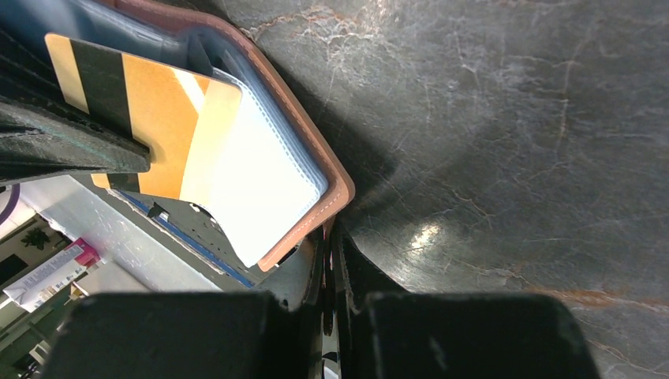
- How far from the camera would you say the card holder at (x=312, y=171) is?
- 105 mm
- Which one is less deep in the scene, the spot at (x=218, y=281) or the gold-orange credit card at (x=150, y=118)?
- The gold-orange credit card at (x=150, y=118)
- What distance is the spot at (x=46, y=268) from the camera at?
- 578 mm
- The spot at (x=577, y=140) vs the spot at (x=379, y=347): is the first one farther from the camera? Yes or no?
- Yes
- What's the depth to the spot at (x=293, y=147)?
- 106 mm
- How far is the gold-orange credit card at (x=150, y=118) located from the card holder at (x=312, y=171)?
- 65 mm
- Measured from the camera, is the spot at (x=28, y=117) farther than the spot at (x=172, y=137)? Yes or no?
- No
